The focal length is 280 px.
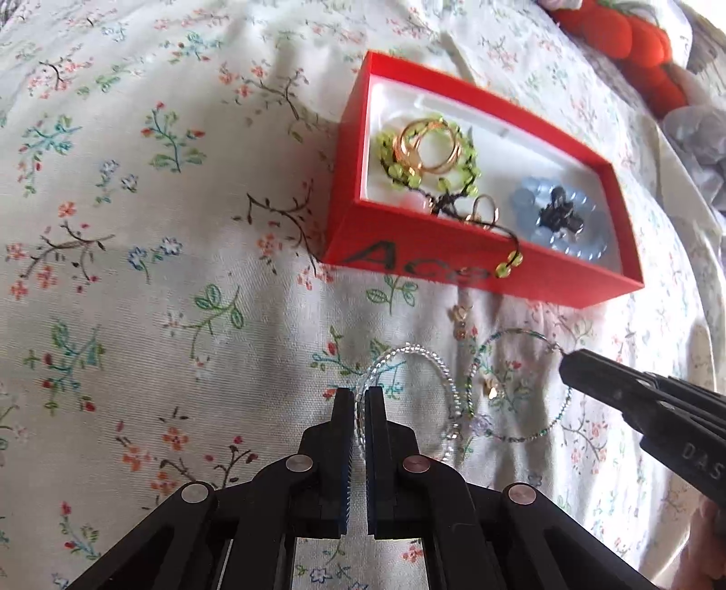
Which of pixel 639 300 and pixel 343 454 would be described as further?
pixel 639 300

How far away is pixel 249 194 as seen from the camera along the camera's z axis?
14.0 centimetres

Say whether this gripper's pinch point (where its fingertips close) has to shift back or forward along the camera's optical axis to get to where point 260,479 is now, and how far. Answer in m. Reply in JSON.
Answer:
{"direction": "back", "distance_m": 0.062}

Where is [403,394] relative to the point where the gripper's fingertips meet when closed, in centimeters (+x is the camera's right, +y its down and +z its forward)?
(1.8, 0.6, 1.8)

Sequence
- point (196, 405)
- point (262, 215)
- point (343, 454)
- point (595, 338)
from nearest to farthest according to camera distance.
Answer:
point (343, 454) < point (196, 405) < point (262, 215) < point (595, 338)

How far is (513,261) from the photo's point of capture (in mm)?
124

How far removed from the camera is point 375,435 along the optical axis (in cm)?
9.1

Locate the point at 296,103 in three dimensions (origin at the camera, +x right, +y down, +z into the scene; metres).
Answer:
(-0.038, -0.115, 0.161)

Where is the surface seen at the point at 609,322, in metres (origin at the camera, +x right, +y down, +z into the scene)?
(0.191, 0.013, 0.208)

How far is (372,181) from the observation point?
0.12m

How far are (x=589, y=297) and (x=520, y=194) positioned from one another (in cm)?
8.3

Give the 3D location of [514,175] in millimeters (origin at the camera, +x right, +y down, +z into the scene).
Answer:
(81, -70, 157)

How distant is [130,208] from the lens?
118mm

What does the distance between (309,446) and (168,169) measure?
5.40 inches

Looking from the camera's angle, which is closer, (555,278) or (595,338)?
(555,278)

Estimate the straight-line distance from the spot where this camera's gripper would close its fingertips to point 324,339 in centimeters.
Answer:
2.9

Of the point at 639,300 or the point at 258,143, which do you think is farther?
the point at 639,300

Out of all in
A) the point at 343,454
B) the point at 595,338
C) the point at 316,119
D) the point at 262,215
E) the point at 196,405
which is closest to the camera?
the point at 343,454

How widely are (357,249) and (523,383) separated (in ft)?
0.39

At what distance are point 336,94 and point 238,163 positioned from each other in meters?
0.08

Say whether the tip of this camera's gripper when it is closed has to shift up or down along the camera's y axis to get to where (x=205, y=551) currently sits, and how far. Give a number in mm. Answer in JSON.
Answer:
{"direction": "down", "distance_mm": 17}

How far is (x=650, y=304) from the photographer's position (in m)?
0.25

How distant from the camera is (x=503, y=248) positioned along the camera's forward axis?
0.12m

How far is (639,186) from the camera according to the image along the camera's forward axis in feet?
1.08

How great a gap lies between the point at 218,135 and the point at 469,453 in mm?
206

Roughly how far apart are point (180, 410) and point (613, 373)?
0.630 ft

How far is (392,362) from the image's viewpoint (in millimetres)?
150
